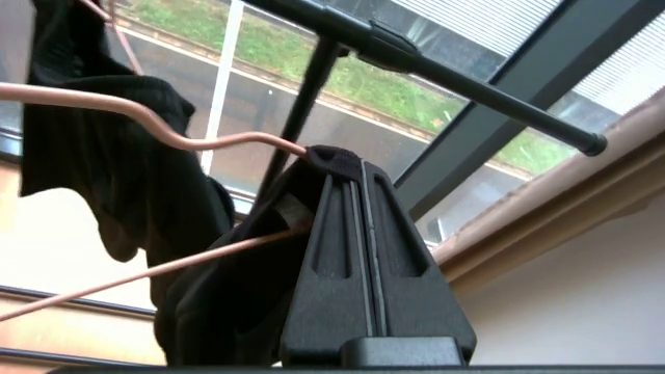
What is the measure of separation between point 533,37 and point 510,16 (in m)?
0.079

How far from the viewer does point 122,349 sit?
103.9 centimetres

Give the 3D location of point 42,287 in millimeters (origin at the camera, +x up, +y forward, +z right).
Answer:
(-317, 1026, -890)

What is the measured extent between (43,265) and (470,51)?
139.8 centimetres

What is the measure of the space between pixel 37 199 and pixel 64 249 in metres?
0.217

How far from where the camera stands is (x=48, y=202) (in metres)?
1.157

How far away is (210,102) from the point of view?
3.598ft

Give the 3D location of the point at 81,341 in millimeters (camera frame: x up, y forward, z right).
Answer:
(-474, 1003, -751)

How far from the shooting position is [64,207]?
1172 millimetres

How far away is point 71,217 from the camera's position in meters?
1.162

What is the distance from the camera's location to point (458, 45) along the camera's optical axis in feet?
2.570

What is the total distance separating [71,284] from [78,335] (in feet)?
0.535

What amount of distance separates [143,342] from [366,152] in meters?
0.974

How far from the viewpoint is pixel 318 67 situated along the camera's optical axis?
26.6 cm

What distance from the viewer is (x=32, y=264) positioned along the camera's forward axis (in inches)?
41.20

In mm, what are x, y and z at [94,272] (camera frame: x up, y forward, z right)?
(-292, 1104, -784)

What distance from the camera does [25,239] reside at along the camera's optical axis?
42.24 inches
